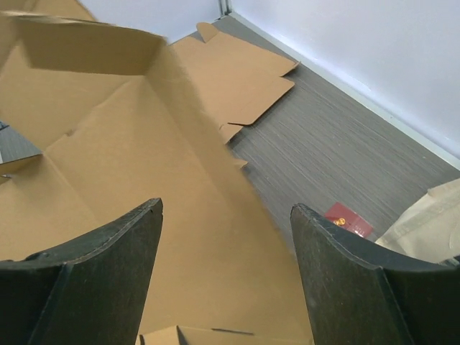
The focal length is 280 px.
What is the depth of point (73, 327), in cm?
7.0
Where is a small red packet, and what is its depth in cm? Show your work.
Position in the image: (339, 215)
Edge pixels: (330, 209), (370, 233)
Apparent span = sqrt((370 - 330)^2 + (233 - 209)^2) = 47 px
Real span ≈ 7.1 cm
Depth = focal length * real span / apparent span = 280 * 7.1 / 47 = 42.3 cm
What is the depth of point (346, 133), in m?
0.55
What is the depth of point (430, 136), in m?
0.53
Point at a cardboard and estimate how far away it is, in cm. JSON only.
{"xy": [235, 75], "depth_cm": 67.8}
